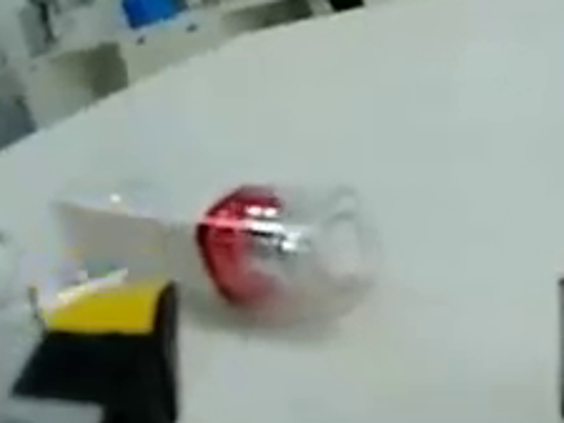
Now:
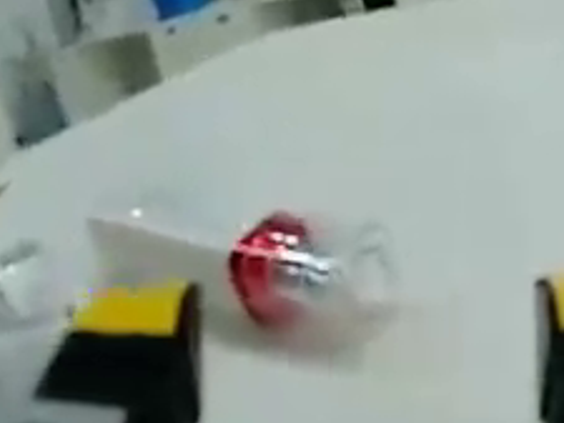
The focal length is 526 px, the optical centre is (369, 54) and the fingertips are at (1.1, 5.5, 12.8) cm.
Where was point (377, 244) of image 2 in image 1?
[348, 210]
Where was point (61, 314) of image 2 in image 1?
[23, 296]
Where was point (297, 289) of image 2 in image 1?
[268, 260]
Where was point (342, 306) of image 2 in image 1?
[315, 277]
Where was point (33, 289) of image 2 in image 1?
out of view
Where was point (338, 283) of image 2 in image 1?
[310, 251]
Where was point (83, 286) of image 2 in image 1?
[50, 273]
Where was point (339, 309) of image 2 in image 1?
[313, 280]
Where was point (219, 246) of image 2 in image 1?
[185, 220]
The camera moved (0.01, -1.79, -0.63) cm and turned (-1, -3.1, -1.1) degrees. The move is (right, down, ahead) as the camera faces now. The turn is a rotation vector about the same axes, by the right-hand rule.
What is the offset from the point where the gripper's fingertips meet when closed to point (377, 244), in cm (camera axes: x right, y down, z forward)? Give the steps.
Same point in image 1: (348, 210)
Lens distortion: too large to triangulate
Depth by eye ≈ 17.4 cm
Right of the camera ≈ 0.3 cm
Down from the camera ≈ 6.6 cm
From the fingertips = (right, down, depth) - fingertips = (0.3, 6.6, 17.4) - (1.1, 5.5, 12.8) = (-0.8, 1.1, 4.6) cm
Between the fingers? no
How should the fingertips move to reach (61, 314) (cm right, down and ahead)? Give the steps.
Same point in image 1: (23, 296)
Lens distortion: too large to triangulate
Depth by eye ≈ 16.2 cm
Right of the camera ≈ -12.1 cm
Down from the camera ≈ 10.2 cm
From the fingertips = (right, down, depth) - fingertips = (-12.1, 10.2, 16.2) - (1.1, 5.5, 12.8) = (-13.2, 4.7, 3.4) cm
Between the fingers? no
